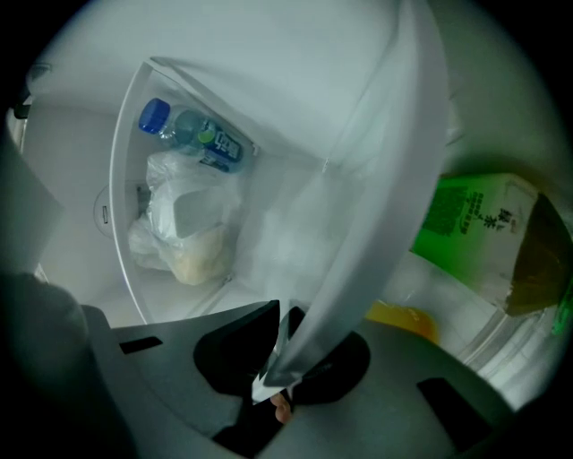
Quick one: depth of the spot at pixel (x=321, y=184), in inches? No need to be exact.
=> The depth is 12 inches.
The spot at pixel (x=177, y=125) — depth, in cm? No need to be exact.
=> It's roughly 11 centimeters from the lens.
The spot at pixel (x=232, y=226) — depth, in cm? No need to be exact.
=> About 33 centimeters.
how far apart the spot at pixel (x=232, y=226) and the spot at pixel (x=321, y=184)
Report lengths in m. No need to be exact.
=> The distance is about 0.24 meters.
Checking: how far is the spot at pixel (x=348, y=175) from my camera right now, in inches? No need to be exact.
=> I'd say 11 inches.
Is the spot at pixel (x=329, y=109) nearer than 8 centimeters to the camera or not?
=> no
